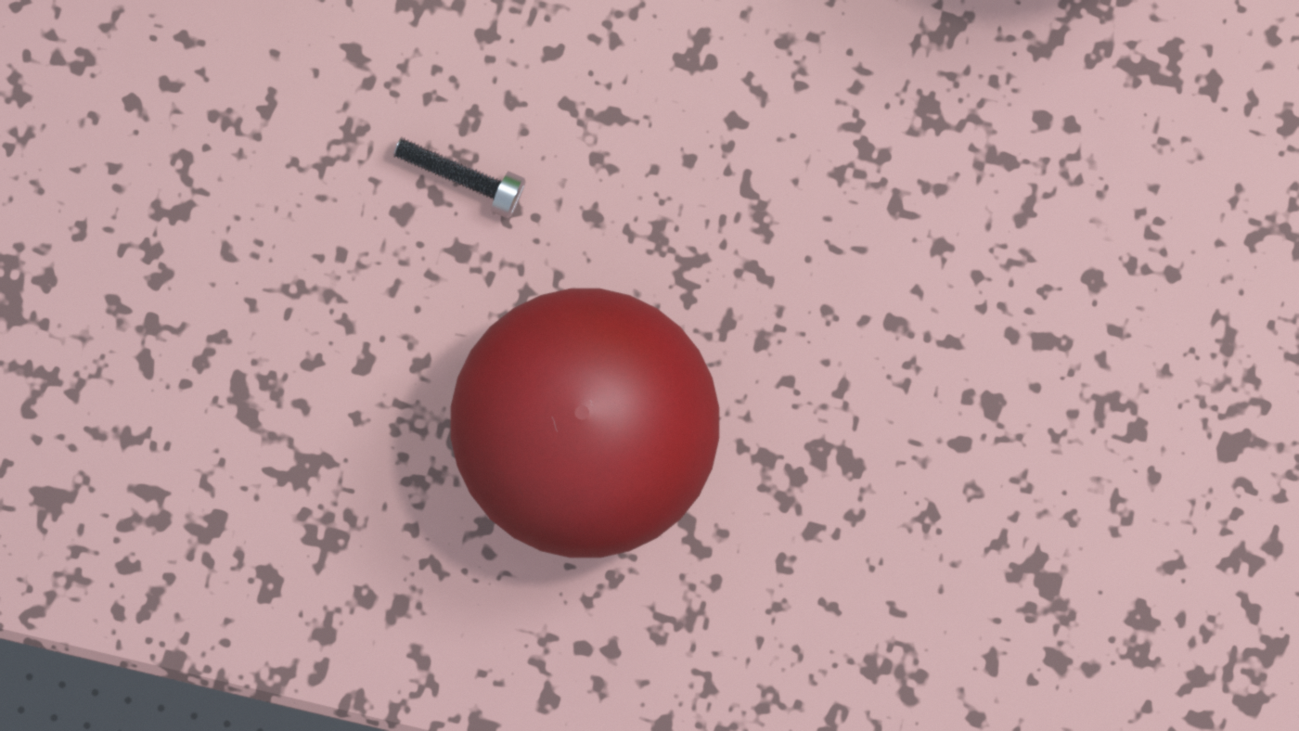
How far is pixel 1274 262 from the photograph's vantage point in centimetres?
110.2

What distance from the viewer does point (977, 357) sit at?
43.35 inches

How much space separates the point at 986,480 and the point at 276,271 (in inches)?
6.28

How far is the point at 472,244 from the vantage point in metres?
1.10

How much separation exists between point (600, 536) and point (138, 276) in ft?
0.41

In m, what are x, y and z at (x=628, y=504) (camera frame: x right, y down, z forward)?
(-0.004, 0.029, 1.051)

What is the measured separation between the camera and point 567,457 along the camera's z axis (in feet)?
3.43

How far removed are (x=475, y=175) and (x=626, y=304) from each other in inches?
2.27

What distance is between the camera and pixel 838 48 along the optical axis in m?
1.11

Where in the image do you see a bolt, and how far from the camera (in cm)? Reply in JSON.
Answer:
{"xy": [465, 175], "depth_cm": 109.9}

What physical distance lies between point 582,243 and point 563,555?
0.08 meters

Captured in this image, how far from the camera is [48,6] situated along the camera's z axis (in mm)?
1110

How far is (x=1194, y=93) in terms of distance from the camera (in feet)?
3.63

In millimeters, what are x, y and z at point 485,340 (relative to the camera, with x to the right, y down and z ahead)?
(-34, -5, 1063)

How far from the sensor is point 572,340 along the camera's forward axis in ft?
3.44
